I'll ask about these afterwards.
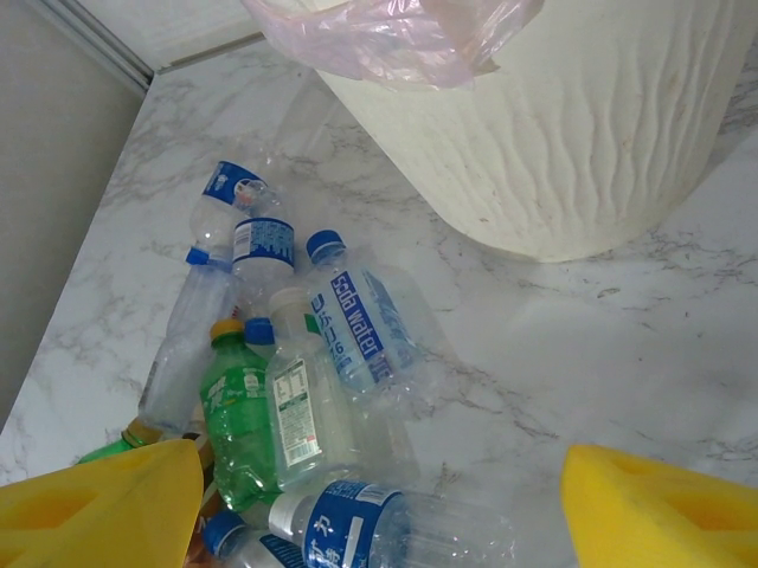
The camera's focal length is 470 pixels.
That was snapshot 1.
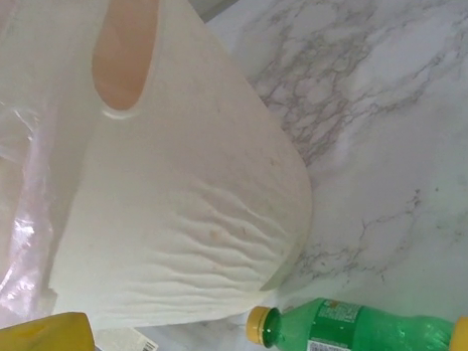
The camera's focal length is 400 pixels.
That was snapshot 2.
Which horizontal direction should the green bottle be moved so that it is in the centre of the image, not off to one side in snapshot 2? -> left
